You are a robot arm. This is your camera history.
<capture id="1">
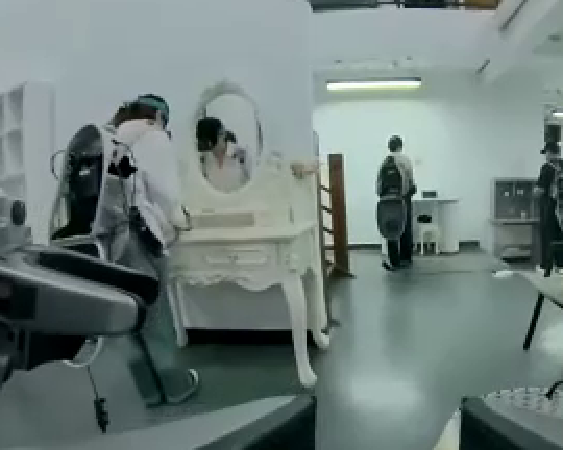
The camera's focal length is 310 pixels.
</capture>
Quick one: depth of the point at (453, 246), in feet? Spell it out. Twelve feet
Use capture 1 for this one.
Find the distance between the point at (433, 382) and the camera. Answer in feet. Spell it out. Four feet
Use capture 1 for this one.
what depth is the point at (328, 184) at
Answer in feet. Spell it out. Eleven feet
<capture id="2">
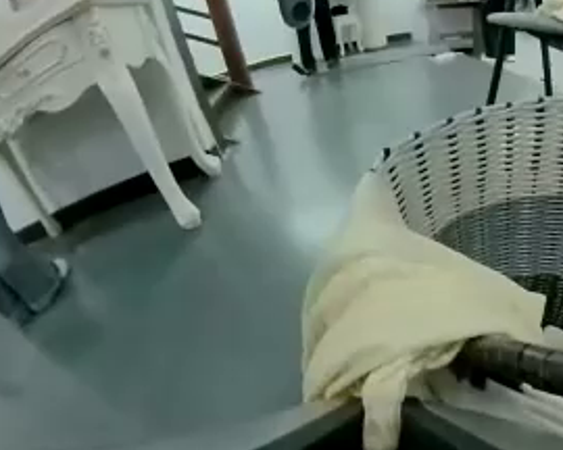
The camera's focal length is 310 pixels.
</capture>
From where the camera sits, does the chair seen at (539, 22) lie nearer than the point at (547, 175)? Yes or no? No
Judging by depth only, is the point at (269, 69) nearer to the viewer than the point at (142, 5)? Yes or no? No
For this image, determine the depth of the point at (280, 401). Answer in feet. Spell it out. Two feet
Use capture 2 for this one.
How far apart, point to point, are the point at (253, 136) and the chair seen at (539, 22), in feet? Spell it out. Five feet
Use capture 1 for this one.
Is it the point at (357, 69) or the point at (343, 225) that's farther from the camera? The point at (357, 69)
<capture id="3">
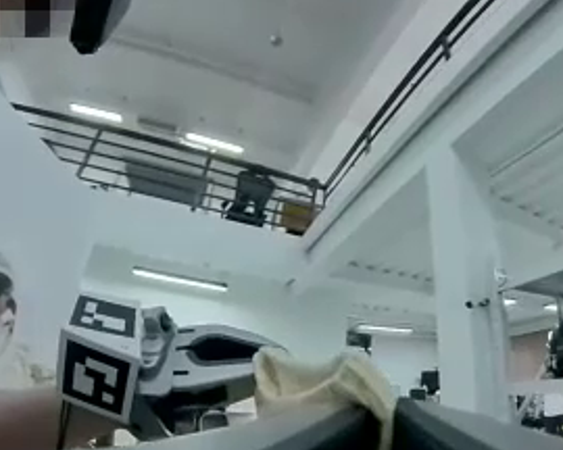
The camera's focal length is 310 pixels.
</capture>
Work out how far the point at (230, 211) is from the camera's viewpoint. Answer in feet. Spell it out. Fourteen feet
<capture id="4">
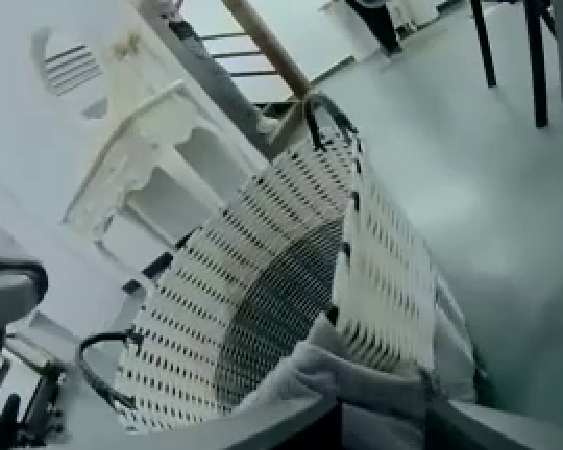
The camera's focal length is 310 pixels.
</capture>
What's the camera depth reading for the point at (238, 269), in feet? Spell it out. Two feet
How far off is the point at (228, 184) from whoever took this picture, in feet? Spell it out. Six feet
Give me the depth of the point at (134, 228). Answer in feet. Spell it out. Eight feet
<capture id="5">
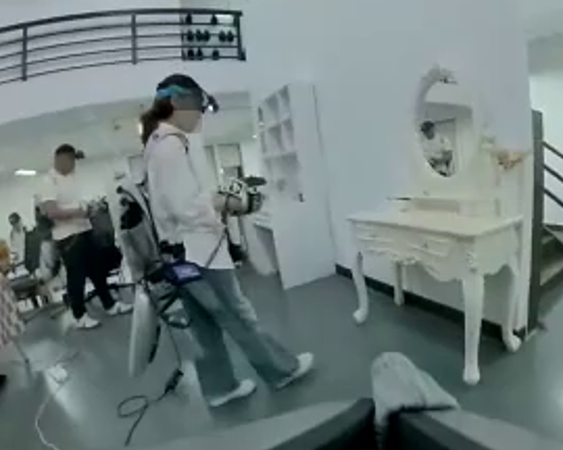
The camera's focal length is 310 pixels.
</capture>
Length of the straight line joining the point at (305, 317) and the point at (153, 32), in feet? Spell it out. Fourteen feet
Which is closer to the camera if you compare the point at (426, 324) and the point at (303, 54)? The point at (426, 324)
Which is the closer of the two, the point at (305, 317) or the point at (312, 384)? The point at (312, 384)
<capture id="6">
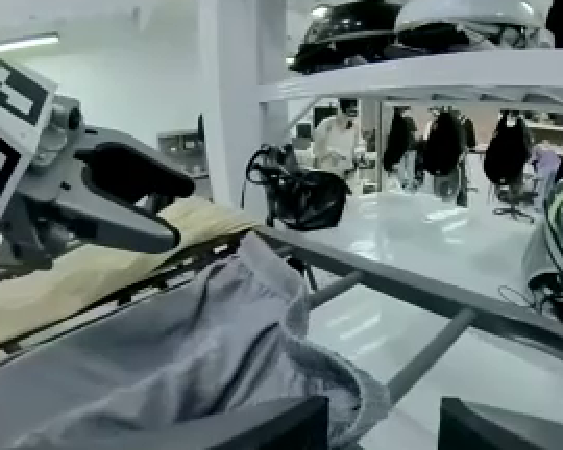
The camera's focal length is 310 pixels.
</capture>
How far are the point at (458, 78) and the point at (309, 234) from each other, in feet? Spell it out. Two feet
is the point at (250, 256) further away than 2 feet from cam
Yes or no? No
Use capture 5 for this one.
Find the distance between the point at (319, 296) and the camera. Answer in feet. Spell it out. Nine feet
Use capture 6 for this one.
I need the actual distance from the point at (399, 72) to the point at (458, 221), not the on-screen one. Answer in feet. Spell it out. Two feet
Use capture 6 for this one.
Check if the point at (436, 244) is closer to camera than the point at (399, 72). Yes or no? No
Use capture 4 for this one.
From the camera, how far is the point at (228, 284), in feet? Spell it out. Two feet
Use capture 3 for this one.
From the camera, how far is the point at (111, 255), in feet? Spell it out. Fifteen feet
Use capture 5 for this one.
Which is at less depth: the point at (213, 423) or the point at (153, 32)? The point at (213, 423)
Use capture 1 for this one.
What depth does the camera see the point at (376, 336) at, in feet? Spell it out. Six feet
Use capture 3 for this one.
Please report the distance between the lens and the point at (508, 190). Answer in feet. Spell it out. Seven feet
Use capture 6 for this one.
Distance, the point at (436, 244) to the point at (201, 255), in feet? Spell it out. Two feet
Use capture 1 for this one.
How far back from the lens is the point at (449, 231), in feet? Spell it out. Twelve feet
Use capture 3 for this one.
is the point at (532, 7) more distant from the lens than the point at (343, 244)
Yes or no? No
